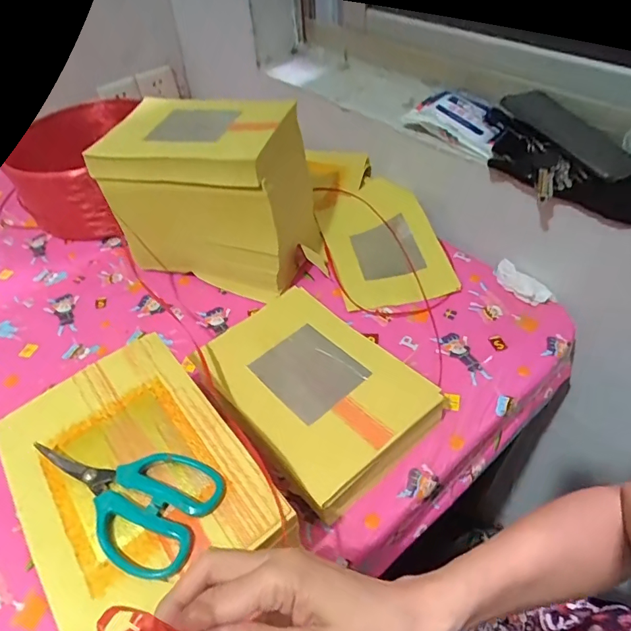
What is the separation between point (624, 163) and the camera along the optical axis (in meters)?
0.504

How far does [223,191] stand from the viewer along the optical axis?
55.6 centimetres

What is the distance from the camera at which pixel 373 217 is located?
2.455 ft

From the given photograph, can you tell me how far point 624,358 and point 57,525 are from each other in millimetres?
677

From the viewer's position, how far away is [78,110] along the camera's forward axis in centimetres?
89.2

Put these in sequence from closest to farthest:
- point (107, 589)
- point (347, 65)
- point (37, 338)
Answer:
point (107, 589) → point (37, 338) → point (347, 65)

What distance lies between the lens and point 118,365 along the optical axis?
442 mm

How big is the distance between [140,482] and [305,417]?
168 mm

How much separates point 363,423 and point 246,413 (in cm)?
11.9

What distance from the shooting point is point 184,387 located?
0.421m

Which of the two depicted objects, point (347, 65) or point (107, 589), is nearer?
point (107, 589)

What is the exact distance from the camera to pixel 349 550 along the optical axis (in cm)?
41.3

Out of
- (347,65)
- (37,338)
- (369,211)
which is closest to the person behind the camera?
(37,338)

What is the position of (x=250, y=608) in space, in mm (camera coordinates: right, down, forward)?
(-32, 146, 231)

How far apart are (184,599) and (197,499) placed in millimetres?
105

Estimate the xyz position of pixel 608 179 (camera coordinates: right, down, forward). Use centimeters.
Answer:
(30.7, -14.2, 48.5)

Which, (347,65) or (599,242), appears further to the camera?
(347,65)

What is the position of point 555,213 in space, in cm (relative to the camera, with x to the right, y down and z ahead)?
(28.0, -11.9, 54.0)

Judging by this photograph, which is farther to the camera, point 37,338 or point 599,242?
point 37,338

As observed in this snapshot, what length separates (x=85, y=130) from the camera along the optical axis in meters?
0.862

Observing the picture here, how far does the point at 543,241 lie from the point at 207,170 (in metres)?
0.422

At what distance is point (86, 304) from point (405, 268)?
46.2 centimetres

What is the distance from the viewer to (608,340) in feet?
2.008
